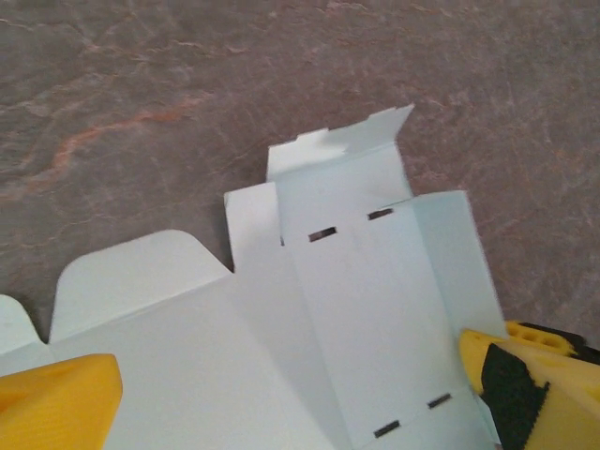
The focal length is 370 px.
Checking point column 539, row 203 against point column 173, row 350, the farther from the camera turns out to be point column 539, row 203.
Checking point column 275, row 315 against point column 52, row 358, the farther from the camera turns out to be point column 275, row 315.
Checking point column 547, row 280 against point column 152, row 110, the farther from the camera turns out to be point column 547, row 280.
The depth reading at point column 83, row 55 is 20.8 cm.
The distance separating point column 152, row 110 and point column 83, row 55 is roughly 4.6 cm.
